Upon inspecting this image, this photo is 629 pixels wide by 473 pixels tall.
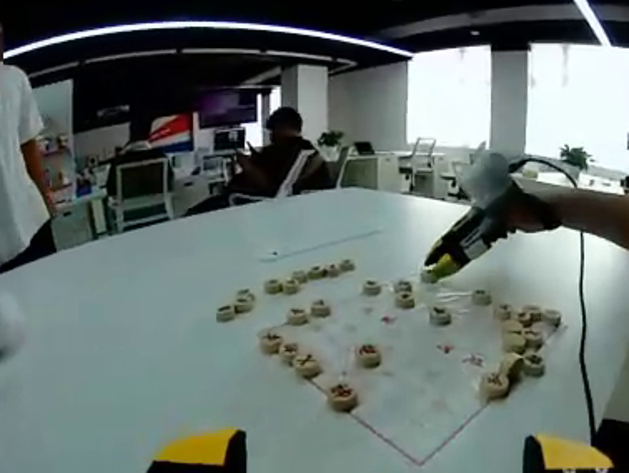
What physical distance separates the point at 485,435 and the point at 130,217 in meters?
2.838

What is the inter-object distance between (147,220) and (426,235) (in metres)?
2.457

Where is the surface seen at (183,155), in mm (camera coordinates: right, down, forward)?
(-2046, -1267, 5086)

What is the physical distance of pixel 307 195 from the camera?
4.416 feet

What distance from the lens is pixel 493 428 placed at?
22.0 cm

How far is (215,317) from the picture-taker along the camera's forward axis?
17.79 inches

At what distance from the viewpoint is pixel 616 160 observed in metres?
3.007

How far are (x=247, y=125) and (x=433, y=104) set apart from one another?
3.111 metres

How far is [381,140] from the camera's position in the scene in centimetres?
574.4

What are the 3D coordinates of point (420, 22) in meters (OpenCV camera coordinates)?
(1.222, -2.836, 3.812)

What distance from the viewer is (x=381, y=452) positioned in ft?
0.719

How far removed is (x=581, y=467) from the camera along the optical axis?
59 millimetres

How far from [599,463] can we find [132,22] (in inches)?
174.37

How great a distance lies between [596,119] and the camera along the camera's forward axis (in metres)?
3.125

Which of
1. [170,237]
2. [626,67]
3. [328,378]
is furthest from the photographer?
[626,67]

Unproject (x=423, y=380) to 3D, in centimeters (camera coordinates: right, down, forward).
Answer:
(9.9, 13.4, 29.4)

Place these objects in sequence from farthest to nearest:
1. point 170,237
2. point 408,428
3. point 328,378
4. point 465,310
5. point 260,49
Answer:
1. point 260,49
2. point 170,237
3. point 465,310
4. point 328,378
5. point 408,428

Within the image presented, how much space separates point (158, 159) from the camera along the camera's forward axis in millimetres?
2527

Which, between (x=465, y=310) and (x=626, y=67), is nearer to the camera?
(x=465, y=310)

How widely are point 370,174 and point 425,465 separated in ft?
13.291

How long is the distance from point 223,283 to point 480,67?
5086 mm

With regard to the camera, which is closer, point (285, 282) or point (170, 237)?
point (285, 282)
